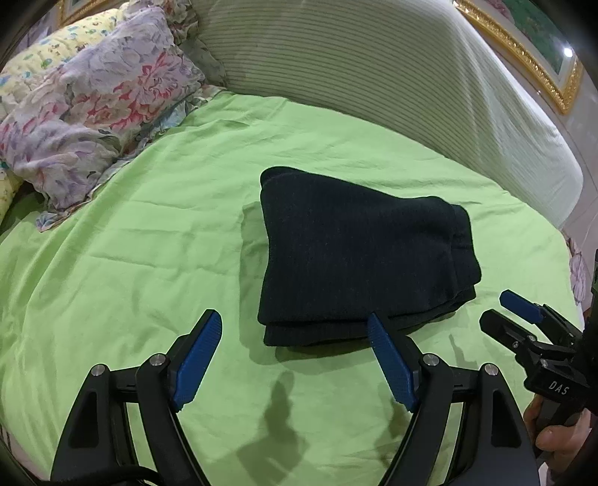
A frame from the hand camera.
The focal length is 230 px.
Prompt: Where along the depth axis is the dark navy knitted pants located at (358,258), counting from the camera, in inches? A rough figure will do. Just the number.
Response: 7

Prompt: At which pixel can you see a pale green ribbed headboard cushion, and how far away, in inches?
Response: (373,86), 13 in

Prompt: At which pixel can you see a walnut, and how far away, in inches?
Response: Not found.

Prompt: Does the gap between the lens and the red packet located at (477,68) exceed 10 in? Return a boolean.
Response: Not in this picture.

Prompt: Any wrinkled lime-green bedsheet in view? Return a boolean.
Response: True

